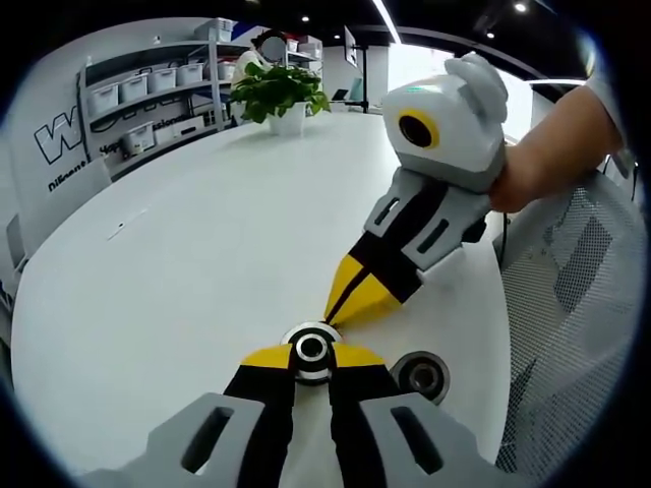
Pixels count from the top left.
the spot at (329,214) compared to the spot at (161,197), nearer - The spot at (329,214)
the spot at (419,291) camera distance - 7.0 inches
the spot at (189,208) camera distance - 11.9 inches
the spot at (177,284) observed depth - 7.2 inches
